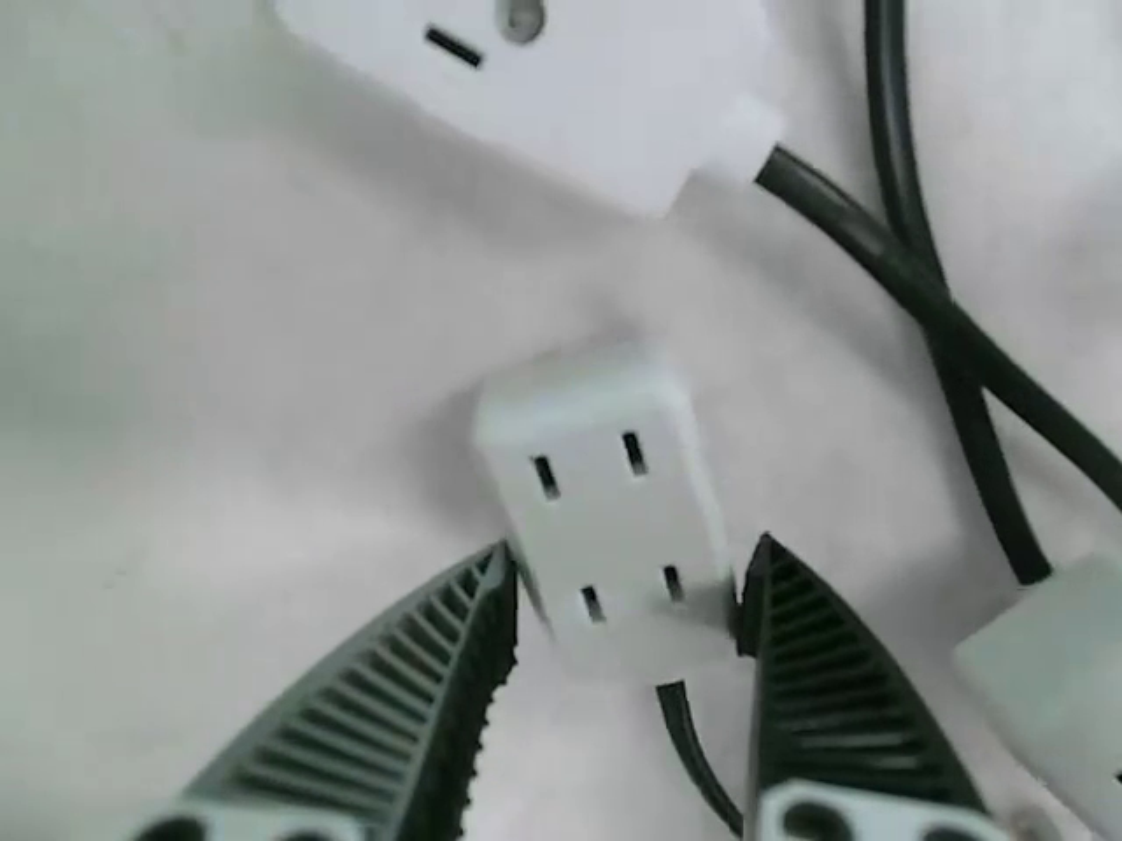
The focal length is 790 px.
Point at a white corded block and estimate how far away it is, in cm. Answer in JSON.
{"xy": [586, 437], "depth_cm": 11.0}
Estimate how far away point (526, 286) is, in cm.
12.2
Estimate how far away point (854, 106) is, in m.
0.112
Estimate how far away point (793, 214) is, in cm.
11.8
